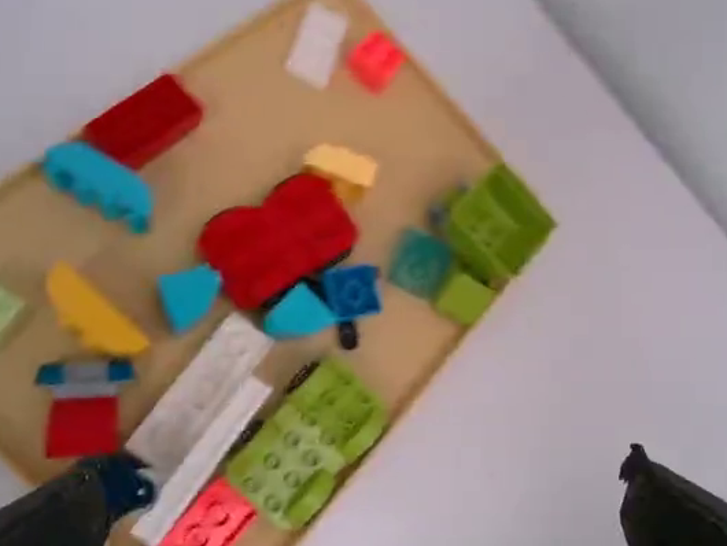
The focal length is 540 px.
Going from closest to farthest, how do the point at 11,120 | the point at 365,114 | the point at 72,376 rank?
the point at 72,376 < the point at 11,120 < the point at 365,114

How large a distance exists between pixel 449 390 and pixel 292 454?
127 mm

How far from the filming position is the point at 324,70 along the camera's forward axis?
15.67 inches

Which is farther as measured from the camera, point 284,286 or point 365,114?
point 365,114

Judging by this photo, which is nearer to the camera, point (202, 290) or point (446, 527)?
point (202, 290)

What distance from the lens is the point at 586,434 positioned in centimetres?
41.0

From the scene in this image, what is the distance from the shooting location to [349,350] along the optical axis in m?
0.36

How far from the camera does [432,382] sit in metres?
0.37

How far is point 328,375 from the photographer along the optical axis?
1.048 feet

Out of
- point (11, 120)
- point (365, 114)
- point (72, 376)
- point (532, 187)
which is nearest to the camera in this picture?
point (72, 376)

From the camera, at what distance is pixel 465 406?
380 millimetres

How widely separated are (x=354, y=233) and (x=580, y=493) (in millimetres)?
260

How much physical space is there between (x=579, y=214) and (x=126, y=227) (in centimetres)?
35.8

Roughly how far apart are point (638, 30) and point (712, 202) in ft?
0.61

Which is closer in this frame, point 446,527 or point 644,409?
point 446,527

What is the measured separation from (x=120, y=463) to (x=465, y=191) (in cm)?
28.8

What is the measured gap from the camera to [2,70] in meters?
0.33

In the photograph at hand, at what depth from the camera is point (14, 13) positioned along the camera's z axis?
342 mm

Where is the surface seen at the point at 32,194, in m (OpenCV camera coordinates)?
(-0.195, -0.046, 0.314)

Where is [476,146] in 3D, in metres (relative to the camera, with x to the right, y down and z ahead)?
(0.091, -0.102, 0.437)

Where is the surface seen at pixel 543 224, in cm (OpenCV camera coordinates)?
(12.9, -3.5, 38.6)

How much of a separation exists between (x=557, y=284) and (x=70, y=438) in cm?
35.8

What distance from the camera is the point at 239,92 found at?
376mm
